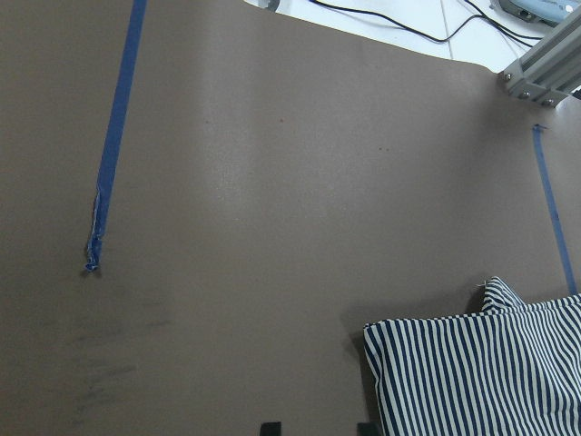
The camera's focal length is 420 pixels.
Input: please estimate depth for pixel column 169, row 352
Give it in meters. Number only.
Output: 0.254
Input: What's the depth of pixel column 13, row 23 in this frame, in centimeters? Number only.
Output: 29.9
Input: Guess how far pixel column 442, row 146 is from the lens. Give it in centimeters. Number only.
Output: 39.2
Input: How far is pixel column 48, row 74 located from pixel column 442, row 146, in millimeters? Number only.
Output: 327
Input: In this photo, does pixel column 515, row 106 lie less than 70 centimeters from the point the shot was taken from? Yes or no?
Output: yes
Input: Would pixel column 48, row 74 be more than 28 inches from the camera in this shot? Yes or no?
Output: no
